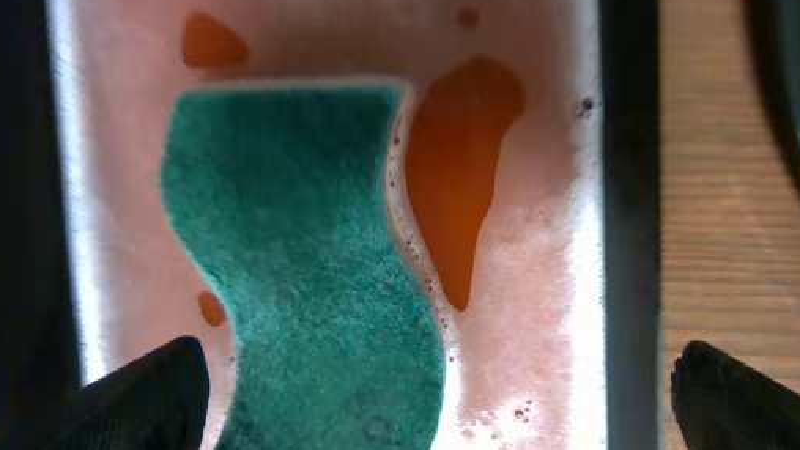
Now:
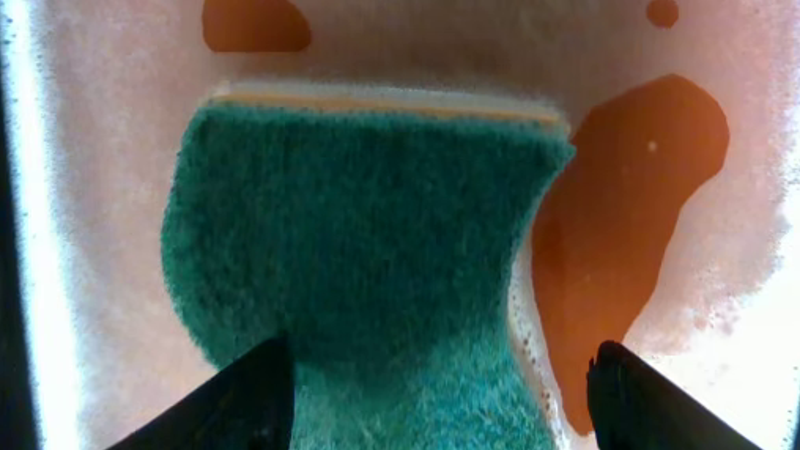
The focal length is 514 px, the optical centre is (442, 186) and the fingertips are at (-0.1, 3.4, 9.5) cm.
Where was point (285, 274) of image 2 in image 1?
[235, 188]
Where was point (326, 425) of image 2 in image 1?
[269, 293]
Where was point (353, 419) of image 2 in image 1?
[285, 282]
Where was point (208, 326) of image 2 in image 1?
[191, 232]
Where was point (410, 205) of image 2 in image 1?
[307, 139]
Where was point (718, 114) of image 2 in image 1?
[514, 77]
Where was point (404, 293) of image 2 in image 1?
[309, 194]
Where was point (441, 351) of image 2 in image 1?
[339, 235]
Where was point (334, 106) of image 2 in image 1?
[261, 87]
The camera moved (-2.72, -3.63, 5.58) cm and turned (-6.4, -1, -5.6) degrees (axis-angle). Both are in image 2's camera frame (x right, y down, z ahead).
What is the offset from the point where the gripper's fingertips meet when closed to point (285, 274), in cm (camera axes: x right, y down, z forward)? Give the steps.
Same point in image 1: (235, 188)
Lens distortion: small
With the camera's turn undone = (235, 188) rotated by (6.4, 1, 5.6) degrees = (247, 111)
Shift in y = 111 − 274 = -163 px
Pixels from centre = 111 − 186 = -75 px
Depth = (focal length × move down − pixels from centre × move ahead) ÷ shift = (514 × (-3.63) − (-75) × 5.58) ÷ (-163) = (-1865.82 − (-418.5)) ÷ (-163) = -1447.32 ÷ (-163) = 8.9 cm
Right of the camera = (x − centre x) × depth ÷ focal length = (285 − 442) × 8.9 ÷ 514 = -2.7 cm
Down from the camera = (y − centre y) × depth ÷ focal length = (274 − 186) × 8.9 ÷ 514 = 1.5 cm
Offset = (right, down, depth) − fingertips = (-2.7, 1.5, 8.9) − (-0.1, 3.4, 9.5) = (-2.6, -1.9, -0.6) cm
If I closed now, would that point be between the fingertips? no
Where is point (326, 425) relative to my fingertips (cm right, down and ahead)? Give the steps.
Same point in image 1: (269, 293)
Lens distortion: small
With the camera's turn undone = (269, 293) rotated by (6.4, 1, 5.6) degrees = (275, 217)
Shift in y = 217 − 425 = -208 px
Pixels from centre = 217 − 186 = 31 px
Depth = (focal length × move down − pixels from centre × move ahead) ÷ shift = (514 × (-3.63) − 31 × 5.58) ÷ (-208) = (-1865.82 − 172.98) ÷ (-208) = -2038.8 ÷ (-208) = 9.8 cm
Right of the camera = (x − centre x) × depth ÷ focal length = (326 − 442) × 9.8 ÷ 514 = -2.2 cm
Down from the camera = (y − centre y) × depth ÷ focal length = (425 − 186) × 9.8 ÷ 514 = 4.6 cm
Offset = (right, down, depth) − fingertips = (-2.2, 4.6, 9.8) − (-0.1, 3.4, 9.5) = (-2.1, 1.2, 0.3) cm
If I closed now, would that point be between the fingertips? maybe
